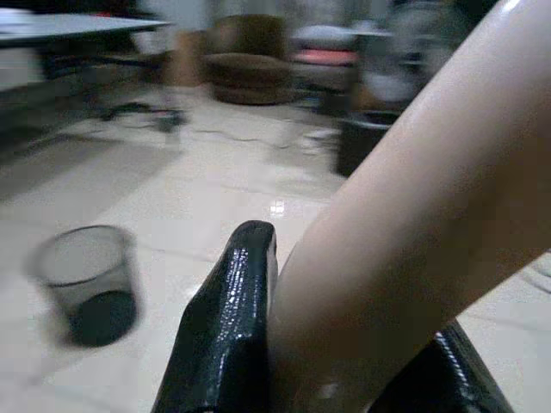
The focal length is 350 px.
pixel (514, 89) observed depth (centimeters): 6.1
pixel (514, 89) distance from pixel (477, 102) (centimeters): 0.6
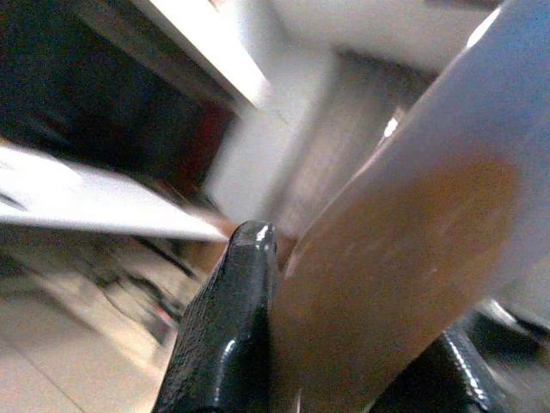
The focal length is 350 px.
pixel (473, 188) observed depth (centimeters): 6.6
pixel (468, 259) distance from pixel (406, 147) (centimeters): 2.6
